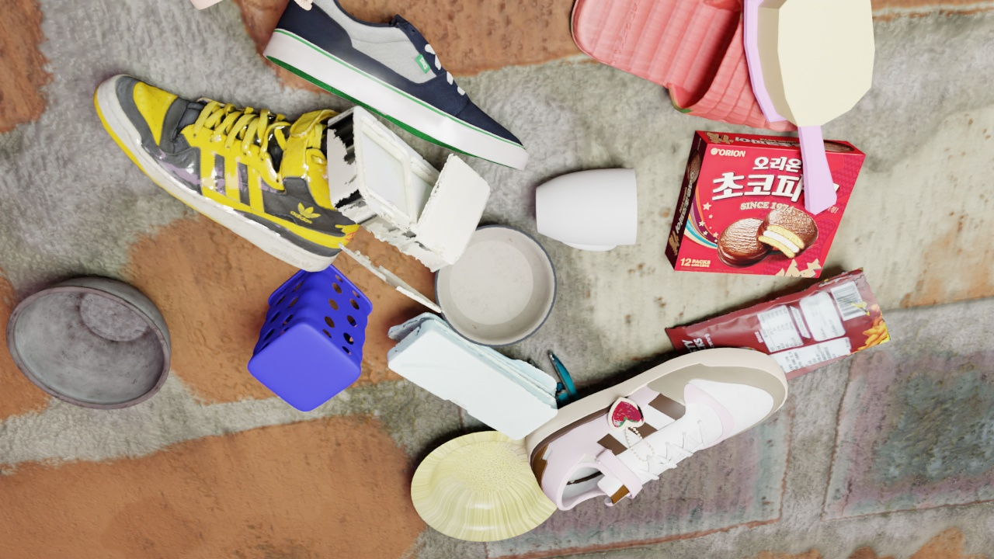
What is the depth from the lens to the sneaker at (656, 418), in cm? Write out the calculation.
Edges: (536, 478), (783, 370)
Physical size across the view ≈ 28.4 cm
Apparent size = sqrt((783 - 536)^2 + (478 - 370)^2) = 270 px
Focal length ≈ 710 px
Depth = focal length * physical size / apparent size = 710 * 28.4 / 270 = 74.7 cm
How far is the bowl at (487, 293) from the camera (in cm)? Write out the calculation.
Edges: (494, 224), (494, 347)
Physical size across the view ≈ 12.1 cm
Apparent size = 347 - 224 = 123 px
Depth = focal length * physical size / apparent size = 710 * 12.1 / 123 = 69.8 cm
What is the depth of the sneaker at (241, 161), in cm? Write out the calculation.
Edges: (97, 87), (355, 232)
Physical size across the view ≈ 25.0 cm
Apparent size = sqrt((355 - 97)^2 + (232 - 87)^2) = 296 px
Depth = focal length * physical size / apparent size = 710 * 25.0 / 296 = 60.0 cm
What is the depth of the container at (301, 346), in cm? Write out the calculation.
Edges: (334, 266), (290, 405)
Physical size across the view ≈ 14.2 cm
Apparent size = sqrt((334 - 290)^2 + (405 - 266)^2) = 146 px
Depth = focal length * physical size / apparent size = 710 * 14.2 / 146 = 69.1 cm
